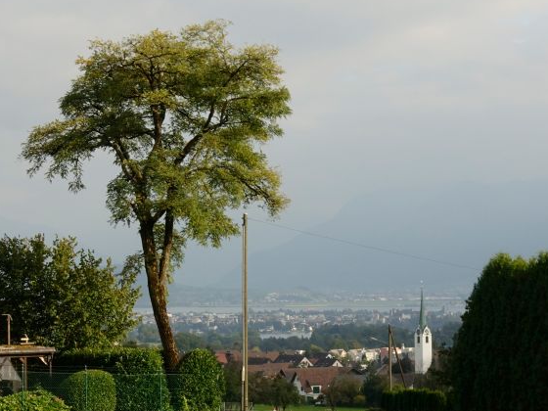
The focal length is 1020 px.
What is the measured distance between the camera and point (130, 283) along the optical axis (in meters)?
49.5

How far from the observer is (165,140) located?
159 feet

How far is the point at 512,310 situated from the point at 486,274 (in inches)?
98.2

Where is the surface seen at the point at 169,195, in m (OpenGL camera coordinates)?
(-4.64, 0.46, -45.47)

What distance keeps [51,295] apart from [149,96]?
13949 millimetres

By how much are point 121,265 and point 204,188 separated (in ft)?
23.3

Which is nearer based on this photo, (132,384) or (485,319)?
(132,384)

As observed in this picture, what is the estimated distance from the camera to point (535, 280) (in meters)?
47.6

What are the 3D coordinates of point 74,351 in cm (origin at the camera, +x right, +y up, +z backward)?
(-893, -655, -4534)

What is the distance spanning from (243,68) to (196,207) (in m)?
7.19

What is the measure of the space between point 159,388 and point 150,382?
43 centimetres

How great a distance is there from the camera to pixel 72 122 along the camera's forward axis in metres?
47.3

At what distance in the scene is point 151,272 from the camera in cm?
4695

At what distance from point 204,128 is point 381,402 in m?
29.6

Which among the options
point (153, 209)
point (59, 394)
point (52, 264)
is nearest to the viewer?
point (59, 394)

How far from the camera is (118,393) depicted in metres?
38.9

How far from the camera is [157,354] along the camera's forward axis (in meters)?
42.9

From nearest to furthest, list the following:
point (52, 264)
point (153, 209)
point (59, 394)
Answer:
1. point (59, 394)
2. point (153, 209)
3. point (52, 264)

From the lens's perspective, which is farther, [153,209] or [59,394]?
[153,209]

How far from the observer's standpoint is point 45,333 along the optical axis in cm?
5365

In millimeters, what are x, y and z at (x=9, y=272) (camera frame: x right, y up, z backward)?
(-14079, -3549, -53784)

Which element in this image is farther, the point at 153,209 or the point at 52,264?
the point at 52,264

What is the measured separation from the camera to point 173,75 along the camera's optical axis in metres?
47.3
